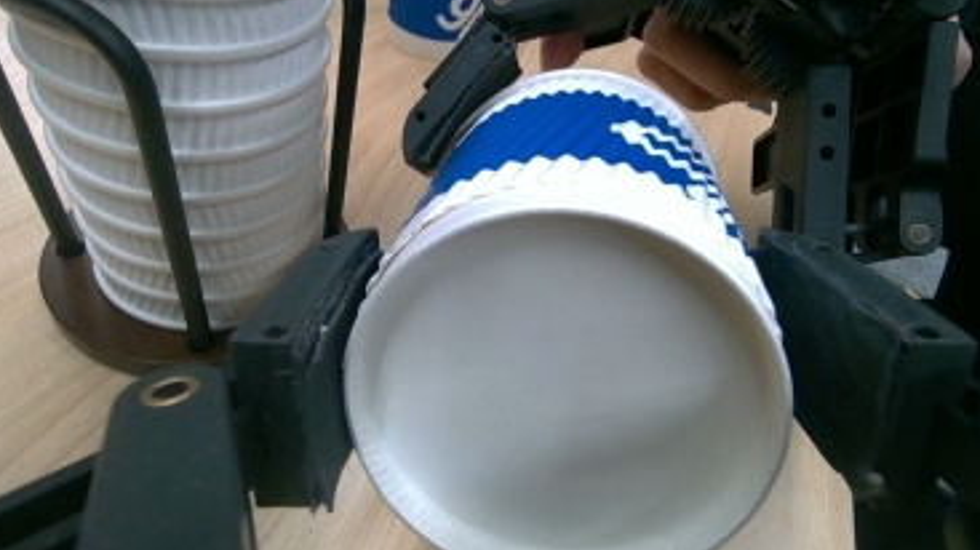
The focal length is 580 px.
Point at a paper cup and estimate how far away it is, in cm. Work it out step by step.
Pixel: (570, 385)
Opposite edges: (361, 312), (773, 312)
Apparent size = 773 − 361 = 412 px
Actual size ≈ 5.0 cm
Depth = focal length × actual size ÷ apparent size = 580 × 5.0 ÷ 412 = 7.0 cm
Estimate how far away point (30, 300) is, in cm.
20.3
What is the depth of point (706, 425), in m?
0.075
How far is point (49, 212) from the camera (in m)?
0.194
